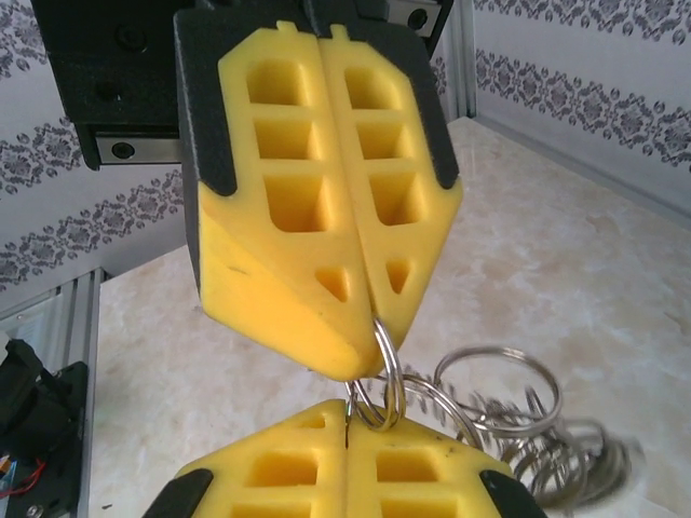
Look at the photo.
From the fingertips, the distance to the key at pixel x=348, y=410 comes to 1.0 centimeters.
